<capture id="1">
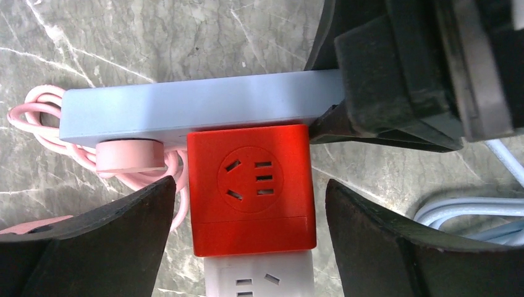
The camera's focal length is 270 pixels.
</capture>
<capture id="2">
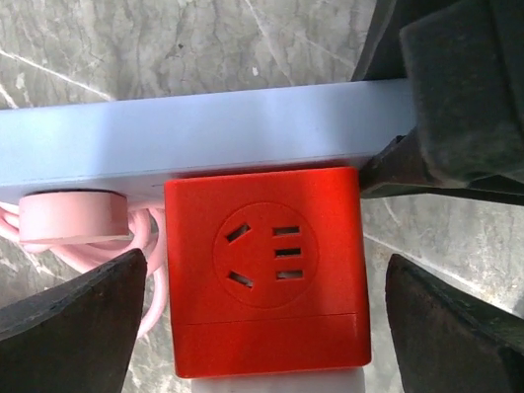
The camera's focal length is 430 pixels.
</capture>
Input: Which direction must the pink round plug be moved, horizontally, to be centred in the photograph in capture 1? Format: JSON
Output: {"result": "right"}
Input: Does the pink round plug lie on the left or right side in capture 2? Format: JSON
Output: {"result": "left"}
